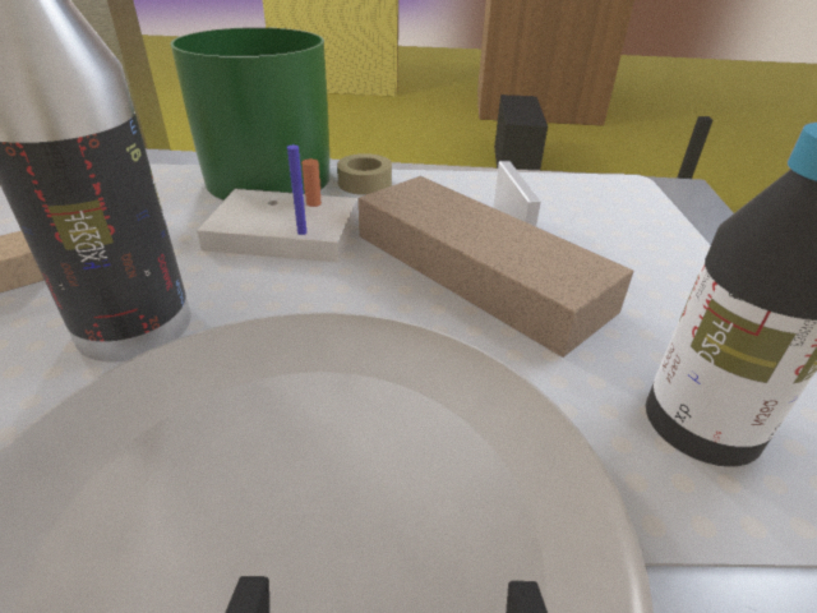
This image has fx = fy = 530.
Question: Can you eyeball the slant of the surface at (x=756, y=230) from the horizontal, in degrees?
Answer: 63

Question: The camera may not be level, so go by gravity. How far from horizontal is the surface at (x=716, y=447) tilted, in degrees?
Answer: 90

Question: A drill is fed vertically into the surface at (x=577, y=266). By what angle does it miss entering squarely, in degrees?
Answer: 0

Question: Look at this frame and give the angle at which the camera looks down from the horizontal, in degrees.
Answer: 37

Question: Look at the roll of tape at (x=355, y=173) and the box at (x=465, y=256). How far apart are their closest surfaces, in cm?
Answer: 5

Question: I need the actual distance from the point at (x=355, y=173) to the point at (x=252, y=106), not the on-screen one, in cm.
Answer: 10

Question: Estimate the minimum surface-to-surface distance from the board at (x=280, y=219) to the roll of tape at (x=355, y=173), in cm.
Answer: 4

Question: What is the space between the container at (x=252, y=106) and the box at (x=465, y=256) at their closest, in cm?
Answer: 9

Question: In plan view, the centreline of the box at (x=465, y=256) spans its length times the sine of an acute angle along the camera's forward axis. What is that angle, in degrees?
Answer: 47

